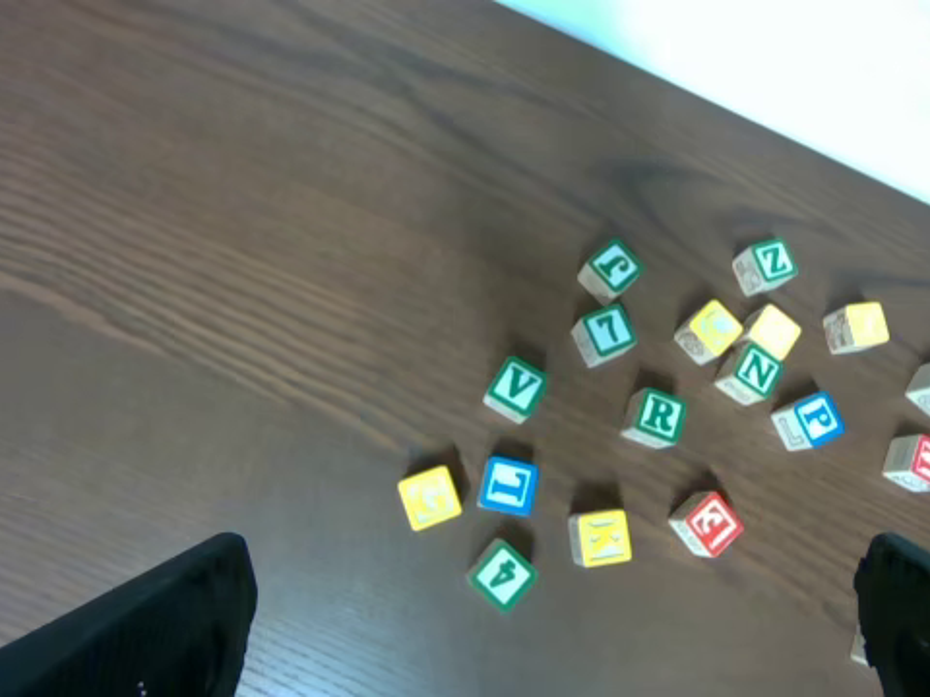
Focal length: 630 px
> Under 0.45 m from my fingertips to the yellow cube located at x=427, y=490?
yes
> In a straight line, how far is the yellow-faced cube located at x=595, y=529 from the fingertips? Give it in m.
It's 0.298 m.
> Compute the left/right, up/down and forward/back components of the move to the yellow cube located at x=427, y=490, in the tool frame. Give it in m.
In the end effector's own frame, reaching the yellow cube located at x=427, y=490 takes a move of 0.072 m to the left, 0.165 m down and 0.224 m forward.
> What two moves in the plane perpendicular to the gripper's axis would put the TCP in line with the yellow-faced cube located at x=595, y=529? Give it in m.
You'd move 0.027 m to the right and 0.195 m down.
